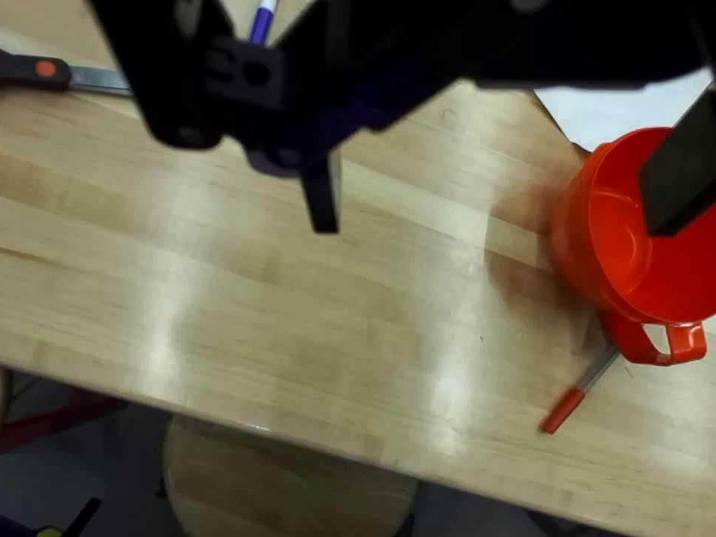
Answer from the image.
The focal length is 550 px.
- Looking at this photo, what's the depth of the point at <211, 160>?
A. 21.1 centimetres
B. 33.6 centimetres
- B
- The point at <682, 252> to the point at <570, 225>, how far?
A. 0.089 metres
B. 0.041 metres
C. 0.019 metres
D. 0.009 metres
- A
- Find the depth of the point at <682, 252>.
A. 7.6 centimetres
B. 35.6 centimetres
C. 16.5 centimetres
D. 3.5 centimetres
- B
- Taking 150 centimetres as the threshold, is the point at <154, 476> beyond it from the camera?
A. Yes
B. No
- B
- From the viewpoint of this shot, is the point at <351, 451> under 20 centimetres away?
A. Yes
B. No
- B
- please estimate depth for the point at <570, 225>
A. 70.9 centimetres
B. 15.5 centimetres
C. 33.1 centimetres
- C
